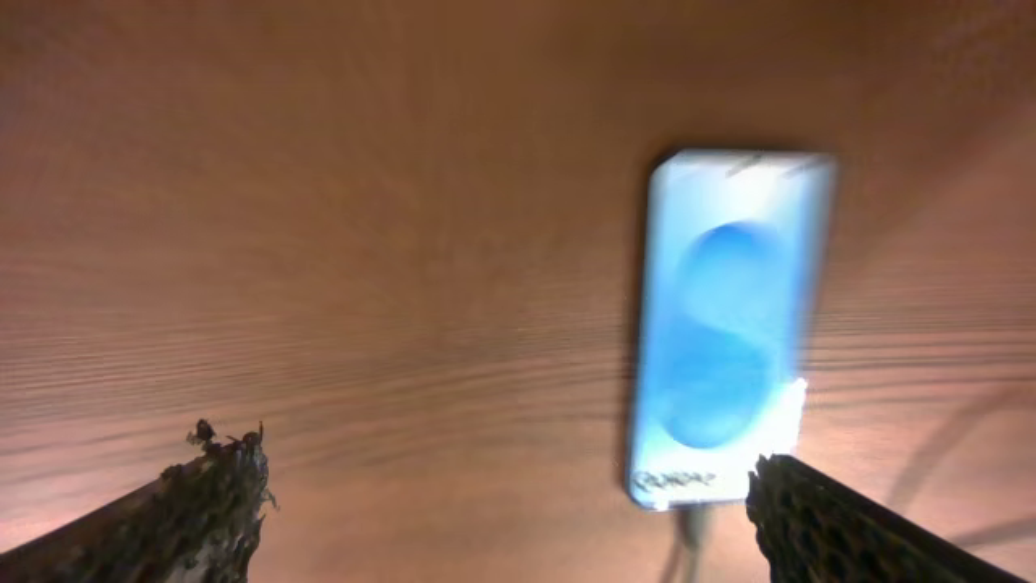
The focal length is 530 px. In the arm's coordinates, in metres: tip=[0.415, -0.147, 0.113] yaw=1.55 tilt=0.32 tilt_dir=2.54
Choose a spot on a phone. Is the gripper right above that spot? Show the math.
Phone: pixel (738, 204)
Going straight down, the gripper lands at: (462, 316)
Error right in the image ≈ 0.117 m
Error up in the image ≈ 0.047 m
Image right, in the arm's axes = (cos(yaw), sin(yaw)) = (cos(1.55), sin(1.55)) = (0.021, 1.000)
Image up, in the arm's axes = (-sin(yaw), cos(yaw)) = (-1.000, 0.021)
Move = error right * image right + error up * image up = 0.117 * (0.021, 1.000) + 0.047 * (-1.000, 0.021) = (-0.045, 0.118) m
Target = tip + move = (0.415, -0.147) + (-0.045, 0.118) = (0.370, -0.029) m
Distance to move = sqrt((-0.045)^2 + 0.118^2) = 0.126 m
Lined up (within 0.02 m)? 0.126 >= 0.02, so no
